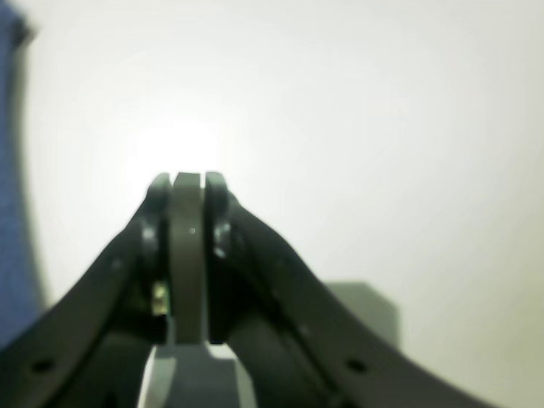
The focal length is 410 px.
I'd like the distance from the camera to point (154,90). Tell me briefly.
The depth of point (154,90) is 125 mm.
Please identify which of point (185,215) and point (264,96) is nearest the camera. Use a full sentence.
Comparing point (185,215) with point (264,96), the nearer to the camera is point (185,215).
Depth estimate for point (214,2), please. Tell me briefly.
The depth of point (214,2) is 128 mm.
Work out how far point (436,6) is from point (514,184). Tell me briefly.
The distance of point (436,6) from point (514,184) is about 59 mm.
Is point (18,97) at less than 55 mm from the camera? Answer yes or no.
No.
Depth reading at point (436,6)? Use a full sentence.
As far as I can tell, point (436,6) is 133 mm from the camera.
